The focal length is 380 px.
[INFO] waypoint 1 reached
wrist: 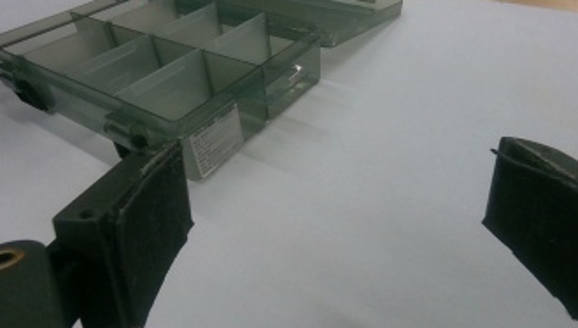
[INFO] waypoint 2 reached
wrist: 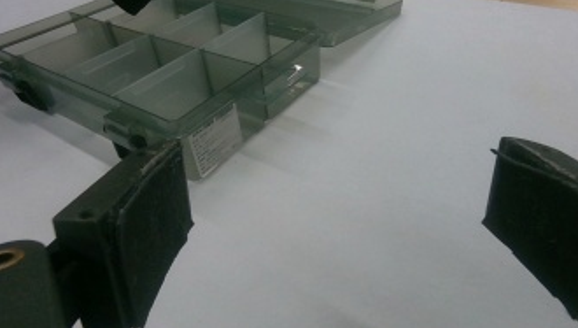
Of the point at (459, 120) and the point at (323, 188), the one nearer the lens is the point at (323, 188).
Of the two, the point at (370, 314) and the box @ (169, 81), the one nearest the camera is the point at (370, 314).
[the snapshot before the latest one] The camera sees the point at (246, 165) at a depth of 8.6 inches.
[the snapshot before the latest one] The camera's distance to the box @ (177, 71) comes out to 8.8 inches.
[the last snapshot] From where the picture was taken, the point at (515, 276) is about 5.9 inches away.
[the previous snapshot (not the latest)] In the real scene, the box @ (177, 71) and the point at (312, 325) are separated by 6.2 inches, point to point.
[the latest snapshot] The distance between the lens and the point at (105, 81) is 9.6 inches.
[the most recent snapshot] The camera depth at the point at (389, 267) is 6.3 inches.
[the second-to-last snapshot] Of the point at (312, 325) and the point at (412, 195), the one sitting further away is the point at (412, 195).
